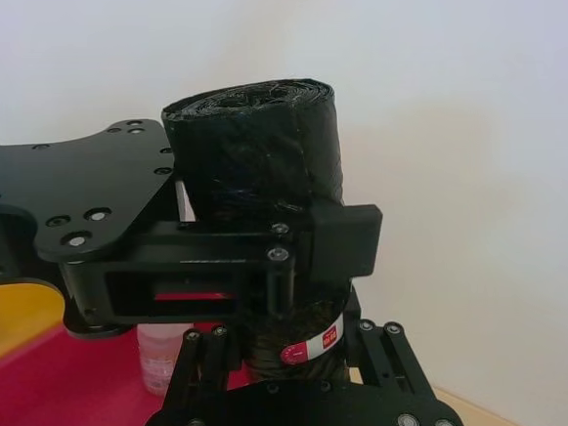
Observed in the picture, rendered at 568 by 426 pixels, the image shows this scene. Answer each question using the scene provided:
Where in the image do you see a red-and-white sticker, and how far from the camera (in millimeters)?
[315, 346], 130 millimeters

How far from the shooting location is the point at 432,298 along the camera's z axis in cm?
30.6

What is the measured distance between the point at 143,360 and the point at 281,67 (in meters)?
0.282

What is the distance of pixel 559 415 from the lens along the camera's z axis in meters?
0.287

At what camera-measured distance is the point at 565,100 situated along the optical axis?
0.220 m

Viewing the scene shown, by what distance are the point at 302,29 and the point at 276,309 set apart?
0.246 m

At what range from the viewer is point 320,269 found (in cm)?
10.8

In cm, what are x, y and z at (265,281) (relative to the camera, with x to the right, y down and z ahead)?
(-0.5, 1.7, 9.5)

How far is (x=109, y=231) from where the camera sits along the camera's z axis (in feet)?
0.302

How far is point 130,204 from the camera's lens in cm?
10.2

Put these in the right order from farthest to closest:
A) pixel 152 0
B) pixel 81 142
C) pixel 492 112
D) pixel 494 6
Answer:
pixel 152 0, pixel 492 112, pixel 494 6, pixel 81 142

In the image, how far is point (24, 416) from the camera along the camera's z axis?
0.322 m

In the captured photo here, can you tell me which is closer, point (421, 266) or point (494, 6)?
point (494, 6)

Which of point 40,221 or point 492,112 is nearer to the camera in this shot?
point 40,221

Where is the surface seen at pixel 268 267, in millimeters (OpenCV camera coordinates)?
(-4, 13, 92)

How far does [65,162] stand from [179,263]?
51 mm

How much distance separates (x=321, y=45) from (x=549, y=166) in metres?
0.171

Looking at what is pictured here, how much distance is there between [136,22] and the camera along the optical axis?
361 millimetres
